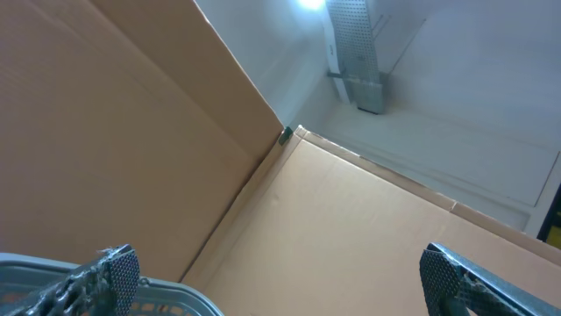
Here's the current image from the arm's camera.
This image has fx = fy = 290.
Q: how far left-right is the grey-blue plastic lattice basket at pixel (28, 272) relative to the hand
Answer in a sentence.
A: With respect to the gripper tips, the lateral displacement of the grey-blue plastic lattice basket is 32.8 cm to the left.
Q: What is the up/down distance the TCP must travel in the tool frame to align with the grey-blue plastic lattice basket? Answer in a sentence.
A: The gripper's vertical error to the grey-blue plastic lattice basket, expressed in its own frame, is 22.1 cm down.
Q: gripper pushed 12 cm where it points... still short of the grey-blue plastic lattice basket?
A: Yes
